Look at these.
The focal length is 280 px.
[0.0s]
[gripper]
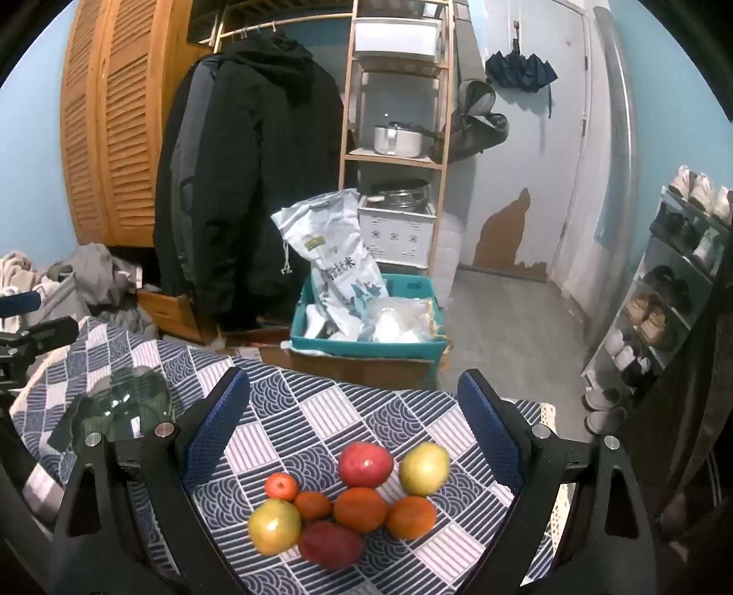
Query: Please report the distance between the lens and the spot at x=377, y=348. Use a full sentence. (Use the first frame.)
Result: Along the camera's viewing axis, the spot at x=377, y=348 is 59.7 cm out.
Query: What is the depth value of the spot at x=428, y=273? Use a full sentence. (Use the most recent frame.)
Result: Looking through the camera, the spot at x=428, y=273 is about 83.1 cm away.
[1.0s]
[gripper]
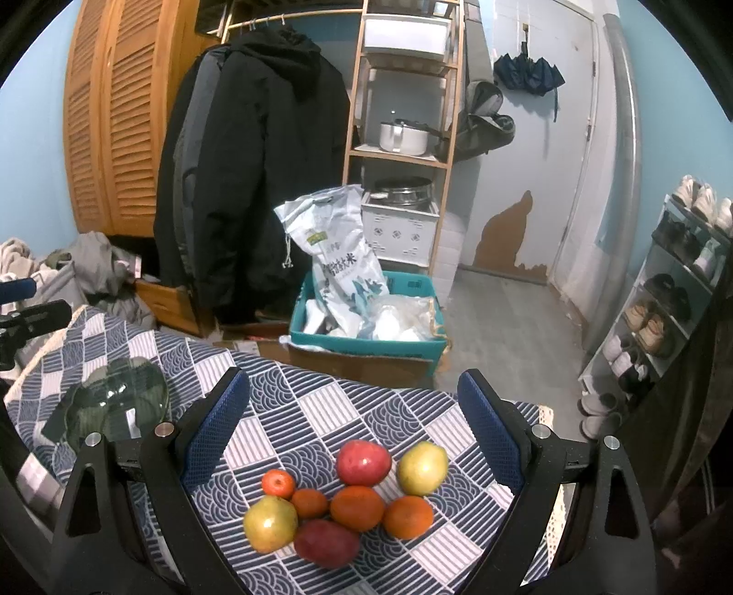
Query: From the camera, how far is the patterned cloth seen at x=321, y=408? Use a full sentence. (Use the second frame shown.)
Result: From where the picture was taken, the patterned cloth seen at x=321, y=408 is about 42.5 cm away.
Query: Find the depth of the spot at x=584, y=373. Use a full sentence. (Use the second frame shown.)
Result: Looking through the camera, the spot at x=584, y=373 is about 90.9 cm away.
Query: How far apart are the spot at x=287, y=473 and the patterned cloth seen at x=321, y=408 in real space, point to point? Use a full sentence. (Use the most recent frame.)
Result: Between the spot at x=287, y=473 and the patterned cloth seen at x=321, y=408, the distance is 13.3 cm.
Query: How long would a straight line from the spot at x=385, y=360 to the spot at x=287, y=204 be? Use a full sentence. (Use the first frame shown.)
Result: Measured point to point, the spot at x=385, y=360 and the spot at x=287, y=204 are 43.2 cm apart.
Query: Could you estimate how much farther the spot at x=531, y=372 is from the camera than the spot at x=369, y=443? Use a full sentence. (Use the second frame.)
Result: Relative to the spot at x=369, y=443, the spot at x=531, y=372 is further back by 65.6 cm.
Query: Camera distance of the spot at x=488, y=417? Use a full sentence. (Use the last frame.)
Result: Along the camera's viewing axis, the spot at x=488, y=417 is 8.2 cm out.
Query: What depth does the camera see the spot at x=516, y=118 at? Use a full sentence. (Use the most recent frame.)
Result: The range from the camera to the spot at x=516, y=118 is 111.2 cm.
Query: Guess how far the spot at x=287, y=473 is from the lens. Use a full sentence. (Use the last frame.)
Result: The spot at x=287, y=473 lies at roughly 30.8 cm from the camera.
